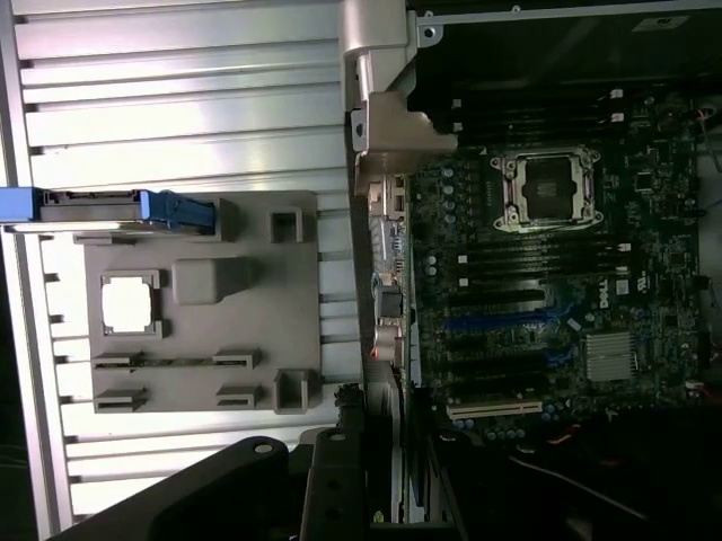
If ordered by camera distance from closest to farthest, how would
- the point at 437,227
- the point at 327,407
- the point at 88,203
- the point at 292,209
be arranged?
the point at 88,203 → the point at 292,209 → the point at 437,227 → the point at 327,407

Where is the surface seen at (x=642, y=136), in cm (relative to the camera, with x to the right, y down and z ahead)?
(25.9, -12.8, 40.3)

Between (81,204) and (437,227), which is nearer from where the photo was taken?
(81,204)

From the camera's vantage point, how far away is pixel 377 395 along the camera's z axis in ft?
0.49

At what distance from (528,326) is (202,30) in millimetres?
409

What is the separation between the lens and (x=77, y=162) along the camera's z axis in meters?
0.42

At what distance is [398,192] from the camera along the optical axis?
142 millimetres

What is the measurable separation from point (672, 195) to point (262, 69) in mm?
396

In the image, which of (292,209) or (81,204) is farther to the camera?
(292,209)

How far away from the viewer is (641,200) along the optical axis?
1.334 ft

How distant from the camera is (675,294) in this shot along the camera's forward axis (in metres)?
0.41

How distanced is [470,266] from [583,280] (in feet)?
0.35

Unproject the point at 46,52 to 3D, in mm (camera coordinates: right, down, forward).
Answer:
(-292, -209, 410)

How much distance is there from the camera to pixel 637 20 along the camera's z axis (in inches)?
11.21

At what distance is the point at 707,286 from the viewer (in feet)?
1.33

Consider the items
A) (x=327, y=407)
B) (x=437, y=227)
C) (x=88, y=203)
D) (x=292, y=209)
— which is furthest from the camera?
(x=327, y=407)

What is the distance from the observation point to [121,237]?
392mm

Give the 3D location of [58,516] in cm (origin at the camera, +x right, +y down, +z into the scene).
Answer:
(-30.1, 24.1, 43.9)

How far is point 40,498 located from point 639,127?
0.67 metres

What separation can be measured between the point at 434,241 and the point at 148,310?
26.8 cm

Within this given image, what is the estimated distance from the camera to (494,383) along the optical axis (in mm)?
413

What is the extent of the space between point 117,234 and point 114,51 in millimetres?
180

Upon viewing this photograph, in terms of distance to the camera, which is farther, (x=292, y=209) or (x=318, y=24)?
(x=318, y=24)
